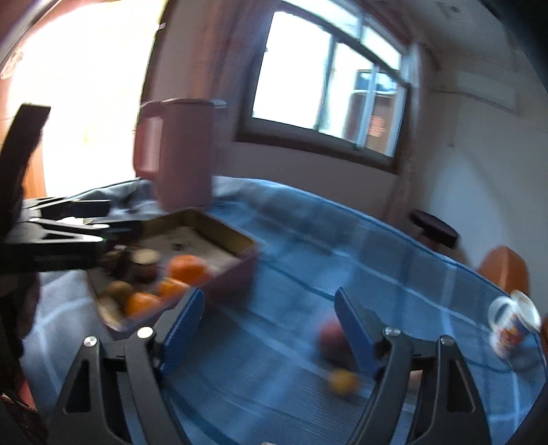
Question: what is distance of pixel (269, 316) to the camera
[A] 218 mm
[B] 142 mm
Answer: [A]

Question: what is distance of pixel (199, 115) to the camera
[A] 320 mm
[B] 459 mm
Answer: [A]

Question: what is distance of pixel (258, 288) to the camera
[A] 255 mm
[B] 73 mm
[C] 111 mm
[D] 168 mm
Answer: [A]

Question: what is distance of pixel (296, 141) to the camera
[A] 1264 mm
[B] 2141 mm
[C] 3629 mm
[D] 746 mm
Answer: [A]

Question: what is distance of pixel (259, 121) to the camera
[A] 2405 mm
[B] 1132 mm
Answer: [B]

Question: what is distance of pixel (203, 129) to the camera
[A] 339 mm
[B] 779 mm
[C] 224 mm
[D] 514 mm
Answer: [A]

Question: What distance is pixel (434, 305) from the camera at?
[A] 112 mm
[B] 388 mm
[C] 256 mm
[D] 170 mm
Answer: [C]

